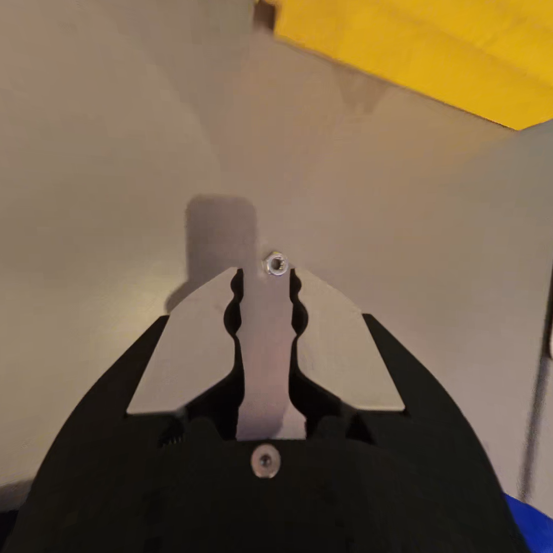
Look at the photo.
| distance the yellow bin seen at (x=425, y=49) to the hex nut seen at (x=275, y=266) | 185 mm |
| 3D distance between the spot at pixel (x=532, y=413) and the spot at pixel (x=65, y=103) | 523 mm |
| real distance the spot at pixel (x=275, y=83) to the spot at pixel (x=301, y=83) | 21 mm |
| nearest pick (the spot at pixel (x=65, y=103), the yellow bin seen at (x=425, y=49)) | The spot at pixel (x=65, y=103) |
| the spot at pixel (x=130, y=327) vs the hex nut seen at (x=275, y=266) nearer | The spot at pixel (x=130, y=327) |
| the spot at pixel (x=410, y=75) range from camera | 212 mm |
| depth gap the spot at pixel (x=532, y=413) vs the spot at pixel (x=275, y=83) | 109 mm |
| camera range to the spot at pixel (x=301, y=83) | 198 mm |
